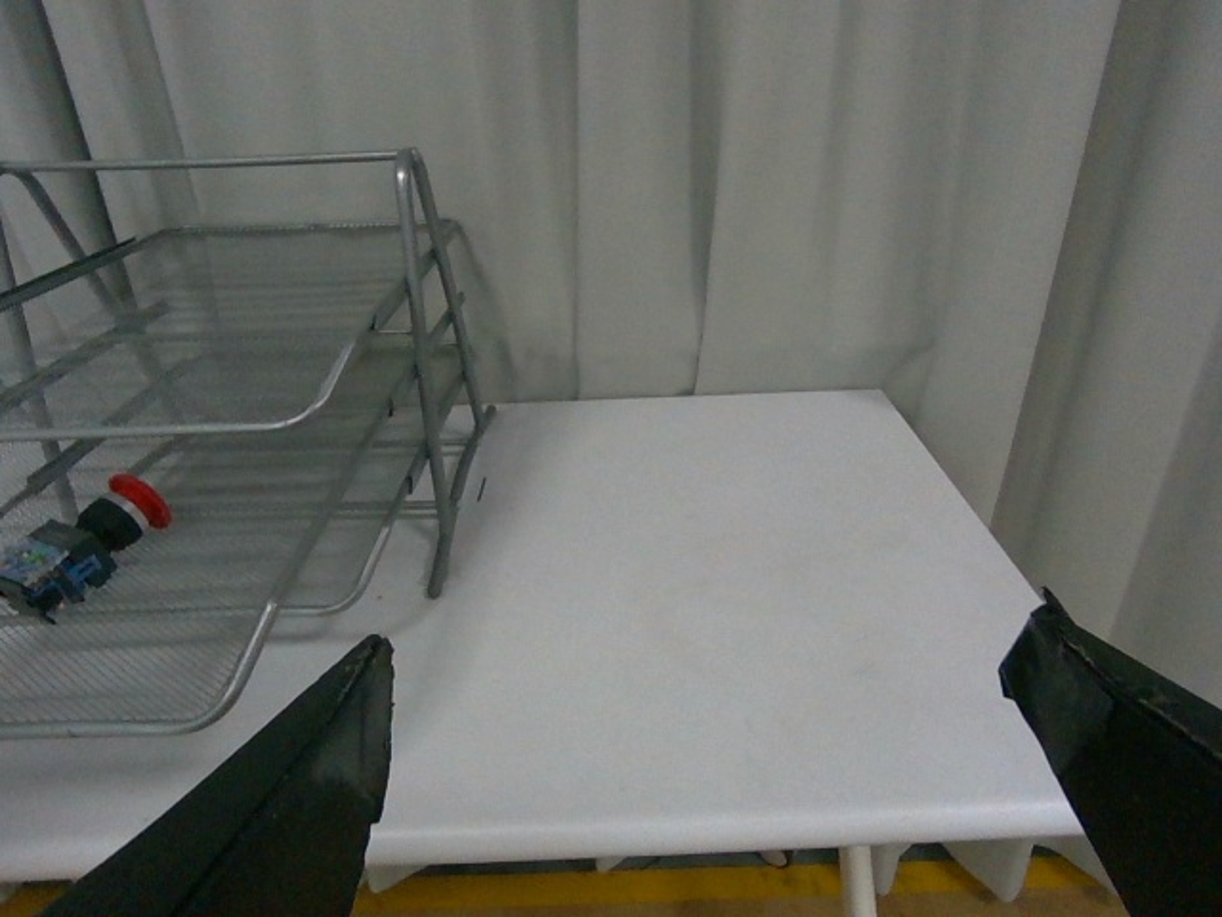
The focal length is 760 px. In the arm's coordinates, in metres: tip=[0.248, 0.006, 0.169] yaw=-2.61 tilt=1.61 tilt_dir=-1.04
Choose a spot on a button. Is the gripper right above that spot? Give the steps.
Button: at (83, 545)
Where the gripper would land: below the picture
Offset right in the picture ≈ -0.279 m
Offset up in the picture ≈ 0.237 m
Picture right, in the arm's axes = (cos(yaw), sin(yaw)) = (cos(-2.61), sin(-2.61)) = (-0.862, -0.507)
Picture up, in the arm's axes = (-sin(yaw), cos(yaw)) = (0.507, -0.862)
Move = offset right × picture right + offset up × picture up = -0.279 × (-0.862, -0.507) + 0.237 × (0.507, -0.862) = (0.361, -0.063) m
Goal = tip + move = (0.248, 0.006) + (0.361, -0.063) = (0.609, -0.057) m
Length of the move = √(0.361² + (-0.063)²) = 0.366 m
Lined up (within 0.02 m)? 0.366 ≥ 0.02, so no
